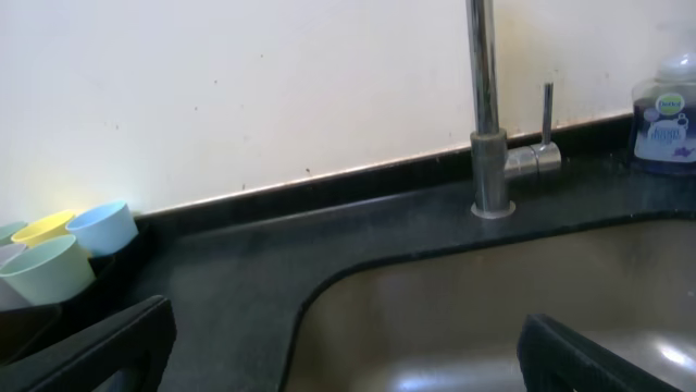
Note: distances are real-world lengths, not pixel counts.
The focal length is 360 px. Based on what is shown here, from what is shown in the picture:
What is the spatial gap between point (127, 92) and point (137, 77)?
25 mm

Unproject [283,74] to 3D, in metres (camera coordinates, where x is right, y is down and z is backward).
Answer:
(-0.079, -0.155, -0.444)

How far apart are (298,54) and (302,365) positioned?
34.3cm

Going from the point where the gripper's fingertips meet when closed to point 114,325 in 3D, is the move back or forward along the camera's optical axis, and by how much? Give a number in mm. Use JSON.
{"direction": "back", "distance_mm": 20}

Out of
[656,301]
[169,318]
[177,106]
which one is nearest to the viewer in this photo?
[169,318]

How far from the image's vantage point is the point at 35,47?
446 mm

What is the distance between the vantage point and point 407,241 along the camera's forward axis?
39.8cm

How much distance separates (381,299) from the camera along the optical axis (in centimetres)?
39.6

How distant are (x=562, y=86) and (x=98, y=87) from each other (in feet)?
1.947

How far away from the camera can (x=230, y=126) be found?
476mm

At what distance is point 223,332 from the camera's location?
34.3 centimetres

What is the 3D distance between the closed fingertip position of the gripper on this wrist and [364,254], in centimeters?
30.2

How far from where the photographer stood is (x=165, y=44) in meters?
0.435

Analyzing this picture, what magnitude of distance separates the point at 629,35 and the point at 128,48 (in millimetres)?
601

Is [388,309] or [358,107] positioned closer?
[388,309]

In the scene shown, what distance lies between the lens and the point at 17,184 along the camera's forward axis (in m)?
0.534

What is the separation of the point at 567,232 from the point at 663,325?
6.26 inches

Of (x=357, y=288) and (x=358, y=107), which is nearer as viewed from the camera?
(x=357, y=288)

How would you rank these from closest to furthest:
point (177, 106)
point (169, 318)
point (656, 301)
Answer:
point (169, 318) → point (656, 301) → point (177, 106)

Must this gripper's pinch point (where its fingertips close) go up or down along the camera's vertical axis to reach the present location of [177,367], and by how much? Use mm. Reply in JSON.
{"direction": "down", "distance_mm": 117}

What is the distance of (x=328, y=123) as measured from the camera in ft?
1.534

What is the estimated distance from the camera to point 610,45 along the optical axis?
0.418 m

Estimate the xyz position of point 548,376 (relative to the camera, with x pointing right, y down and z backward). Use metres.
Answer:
(0.050, 0.044, -0.087)

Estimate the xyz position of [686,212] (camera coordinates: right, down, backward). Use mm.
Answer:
(324, 13, -338)

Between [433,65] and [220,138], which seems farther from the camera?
[220,138]

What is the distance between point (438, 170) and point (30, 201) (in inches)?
24.23

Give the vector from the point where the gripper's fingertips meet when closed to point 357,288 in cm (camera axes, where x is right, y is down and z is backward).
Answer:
(1.1, 6.1, -28.7)
